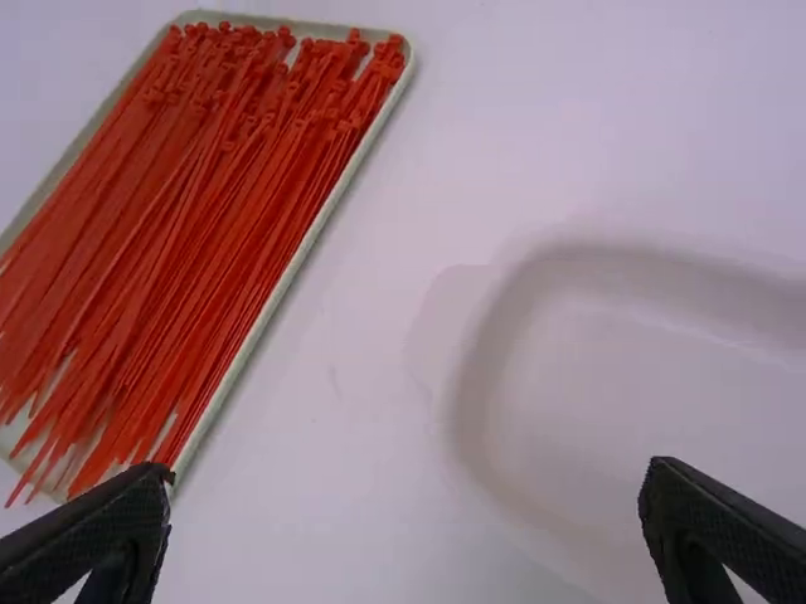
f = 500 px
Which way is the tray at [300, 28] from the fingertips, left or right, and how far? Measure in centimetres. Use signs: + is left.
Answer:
8.7
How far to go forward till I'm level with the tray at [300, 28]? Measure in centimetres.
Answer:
38.5
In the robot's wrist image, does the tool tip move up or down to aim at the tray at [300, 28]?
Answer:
up
